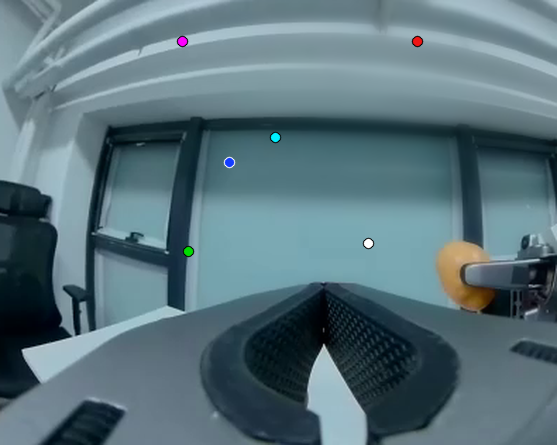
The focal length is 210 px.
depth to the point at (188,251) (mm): 1378
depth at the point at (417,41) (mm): 618
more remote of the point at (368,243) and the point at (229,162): point at (229,162)
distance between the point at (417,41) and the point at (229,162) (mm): 1266
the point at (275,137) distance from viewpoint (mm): 1252
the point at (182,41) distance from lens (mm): 892
